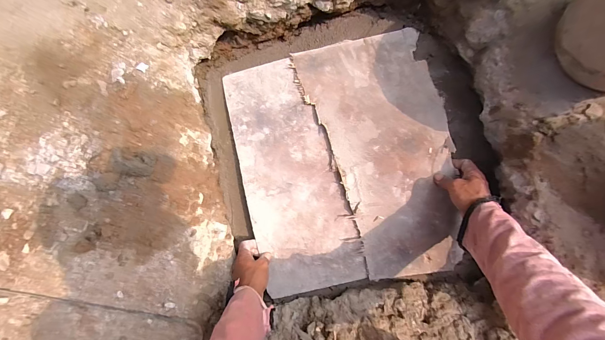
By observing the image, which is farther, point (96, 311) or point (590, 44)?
point (96, 311)

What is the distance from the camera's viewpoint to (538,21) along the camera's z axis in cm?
42.6

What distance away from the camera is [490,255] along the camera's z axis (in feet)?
1.263

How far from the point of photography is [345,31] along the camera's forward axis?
23.87 inches

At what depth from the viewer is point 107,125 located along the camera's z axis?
1.620 feet

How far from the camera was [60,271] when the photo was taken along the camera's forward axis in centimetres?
47.8

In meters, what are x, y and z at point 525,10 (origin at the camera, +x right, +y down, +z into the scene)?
(0.352, -0.251, 0.431)

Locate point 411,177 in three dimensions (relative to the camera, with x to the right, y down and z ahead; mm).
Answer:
(213, 14, 532)

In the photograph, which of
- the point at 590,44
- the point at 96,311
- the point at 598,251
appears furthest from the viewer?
the point at 96,311

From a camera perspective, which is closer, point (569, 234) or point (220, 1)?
point (569, 234)

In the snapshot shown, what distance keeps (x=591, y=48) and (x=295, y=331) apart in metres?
0.616

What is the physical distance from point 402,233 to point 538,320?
254 millimetres

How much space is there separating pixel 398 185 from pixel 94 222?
559 mm

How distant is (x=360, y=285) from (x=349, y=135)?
30.8 cm

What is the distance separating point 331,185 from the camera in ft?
1.829

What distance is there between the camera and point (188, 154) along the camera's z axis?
491 mm

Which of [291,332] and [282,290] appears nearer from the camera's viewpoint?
[291,332]

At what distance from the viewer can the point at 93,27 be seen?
50.6 centimetres

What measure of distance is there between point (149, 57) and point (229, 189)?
0.983ft

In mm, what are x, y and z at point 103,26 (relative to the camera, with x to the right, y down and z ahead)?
(-366, -264, 503)

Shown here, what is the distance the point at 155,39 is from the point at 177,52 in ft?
0.135

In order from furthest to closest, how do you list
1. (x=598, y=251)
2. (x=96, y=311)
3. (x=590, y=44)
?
(x=96, y=311)
(x=598, y=251)
(x=590, y=44)

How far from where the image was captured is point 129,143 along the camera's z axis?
0.486 meters
